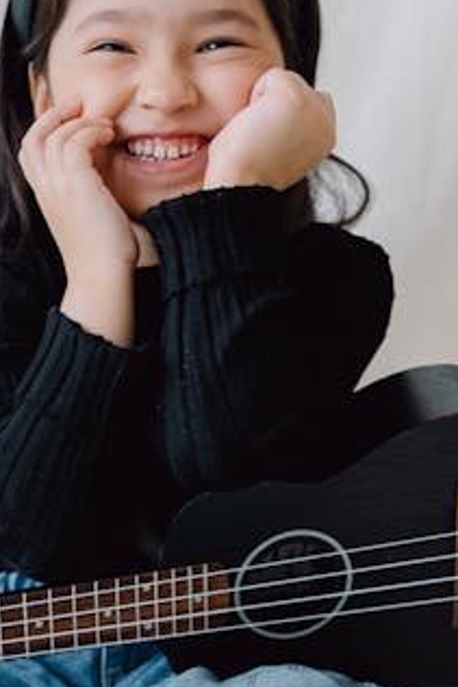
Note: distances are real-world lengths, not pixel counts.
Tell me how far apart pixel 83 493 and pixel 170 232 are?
0.20m

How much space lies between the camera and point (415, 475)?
4.22 ft

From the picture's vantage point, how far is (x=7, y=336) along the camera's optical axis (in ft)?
4.29

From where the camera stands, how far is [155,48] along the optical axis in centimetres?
130

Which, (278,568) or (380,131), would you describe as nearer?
(278,568)

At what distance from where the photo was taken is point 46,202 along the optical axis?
1.30 metres

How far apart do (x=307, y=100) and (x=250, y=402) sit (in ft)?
0.78

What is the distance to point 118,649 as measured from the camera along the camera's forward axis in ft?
4.33

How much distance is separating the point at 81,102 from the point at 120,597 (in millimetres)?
374

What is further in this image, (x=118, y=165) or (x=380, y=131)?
(x=380, y=131)

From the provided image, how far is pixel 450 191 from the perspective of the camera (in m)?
1.73

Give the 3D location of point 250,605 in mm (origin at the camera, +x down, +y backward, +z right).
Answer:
(187, -1246, 16)

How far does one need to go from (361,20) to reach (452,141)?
0.48 feet

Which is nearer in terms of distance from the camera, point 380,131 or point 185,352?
point 185,352

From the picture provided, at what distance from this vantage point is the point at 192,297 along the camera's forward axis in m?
1.26

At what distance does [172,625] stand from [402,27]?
73cm

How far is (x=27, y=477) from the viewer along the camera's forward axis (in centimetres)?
122

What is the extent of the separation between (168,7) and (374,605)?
46 cm

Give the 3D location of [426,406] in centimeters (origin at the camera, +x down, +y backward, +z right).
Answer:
(5, -132, 15)

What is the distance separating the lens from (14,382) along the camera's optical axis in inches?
50.7

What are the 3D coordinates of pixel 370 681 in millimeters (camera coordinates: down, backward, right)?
(248, -1280, 104)
